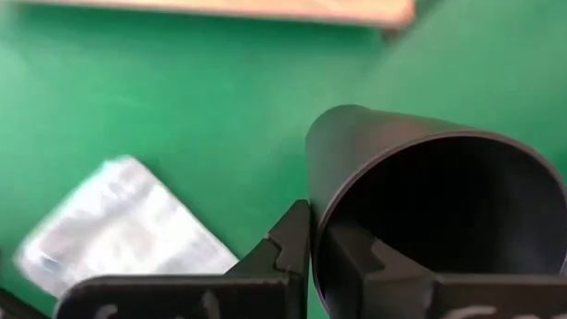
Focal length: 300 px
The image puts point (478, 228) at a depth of 0.12m.
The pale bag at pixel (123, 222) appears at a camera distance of 0.30m.
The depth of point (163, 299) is 0.04m.
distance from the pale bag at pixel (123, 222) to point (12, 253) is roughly 0.10m
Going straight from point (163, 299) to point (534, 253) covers 0.12m.
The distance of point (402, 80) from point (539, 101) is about 0.19m.
